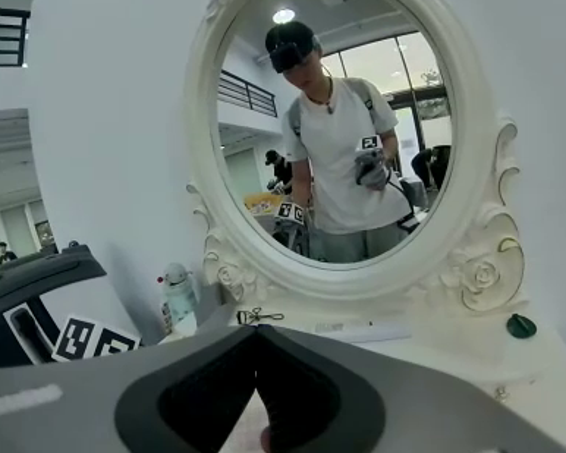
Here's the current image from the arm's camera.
What's the front-to-back distance from the spot at pixel (423, 225) to the spot at pixel (153, 283), relative to the camera?
35 cm
Tell me if the spot at pixel (115, 326) is beyond 30 cm from the camera. Reply YES or NO.
YES
how far apart the spot at pixel (254, 425) and the spot at pixel (135, 107)
78 cm
From the spot at pixel (115, 326), how far is the spot at pixel (153, 283)?
20 cm
